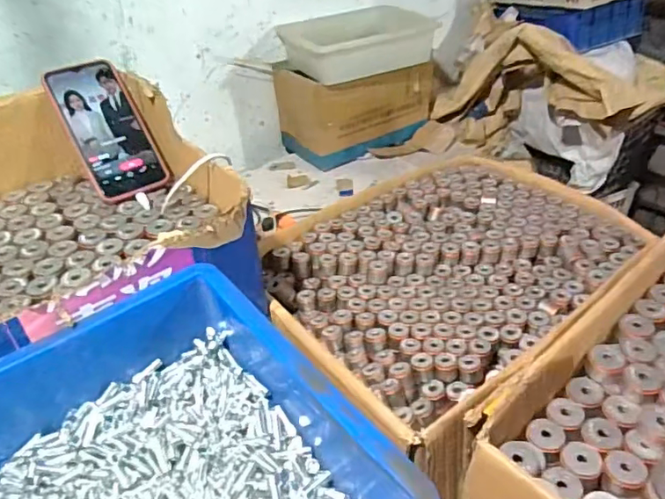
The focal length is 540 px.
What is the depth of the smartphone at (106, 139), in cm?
59.6
